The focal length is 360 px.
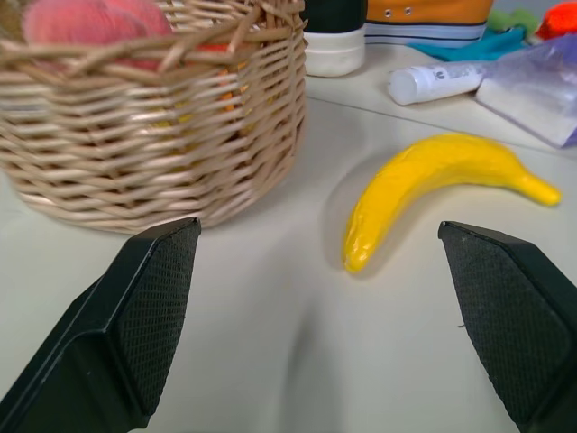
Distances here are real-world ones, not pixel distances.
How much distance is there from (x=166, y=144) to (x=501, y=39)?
0.393 m

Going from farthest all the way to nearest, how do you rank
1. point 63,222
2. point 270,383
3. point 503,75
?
1. point 503,75
2. point 63,222
3. point 270,383

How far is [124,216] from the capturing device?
0.173 metres

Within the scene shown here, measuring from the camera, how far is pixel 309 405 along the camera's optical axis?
13.7cm

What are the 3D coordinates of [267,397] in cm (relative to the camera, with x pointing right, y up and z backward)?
(-0.7, -7.1, -13.8)

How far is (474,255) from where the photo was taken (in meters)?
0.085

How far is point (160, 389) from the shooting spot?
7.1 cm

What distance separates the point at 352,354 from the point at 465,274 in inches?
3.13

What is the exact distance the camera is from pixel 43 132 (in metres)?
0.140

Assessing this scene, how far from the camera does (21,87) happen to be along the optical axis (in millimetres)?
128

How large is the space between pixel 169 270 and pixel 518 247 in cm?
7.5

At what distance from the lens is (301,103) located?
239mm

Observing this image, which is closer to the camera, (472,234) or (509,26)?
(472,234)

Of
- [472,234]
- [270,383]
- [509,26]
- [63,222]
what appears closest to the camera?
[472,234]

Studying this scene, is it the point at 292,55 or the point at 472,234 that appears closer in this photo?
the point at 472,234

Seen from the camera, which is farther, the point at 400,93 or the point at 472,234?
the point at 400,93

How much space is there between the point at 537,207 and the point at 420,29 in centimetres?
30.2

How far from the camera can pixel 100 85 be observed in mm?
134

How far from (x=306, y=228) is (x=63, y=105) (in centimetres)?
13.0

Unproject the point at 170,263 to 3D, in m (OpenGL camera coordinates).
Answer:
(-0.025, -0.011, -0.079)

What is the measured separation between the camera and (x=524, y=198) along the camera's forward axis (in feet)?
0.769

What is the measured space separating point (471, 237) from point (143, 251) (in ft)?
0.250

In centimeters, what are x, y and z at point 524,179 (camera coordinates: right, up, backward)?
(15.0, 2.3, -22.0)
